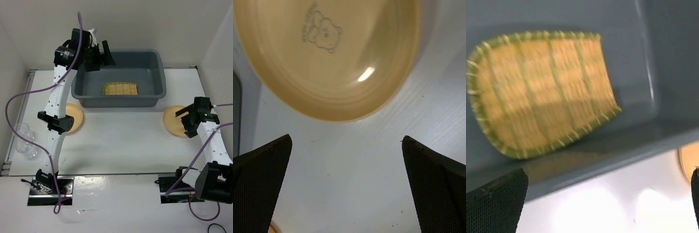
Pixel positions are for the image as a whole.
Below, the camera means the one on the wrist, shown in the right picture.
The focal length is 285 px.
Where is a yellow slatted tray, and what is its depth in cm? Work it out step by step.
Position in the image: (540, 90)
Opposite edges: (472, 109), (607, 71)
Apparent span = √((607 − 472)² + (109 − 71)²) = 140 px
Physical span ≈ 21.1 cm
Depth = focal length × physical span / apparent span = 285 × 21.1 / 140 = 43.0 cm
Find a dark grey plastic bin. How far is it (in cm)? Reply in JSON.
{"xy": [676, 50], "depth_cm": 47.7}
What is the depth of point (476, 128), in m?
0.396
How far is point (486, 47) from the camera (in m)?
0.369
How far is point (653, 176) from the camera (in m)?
0.566
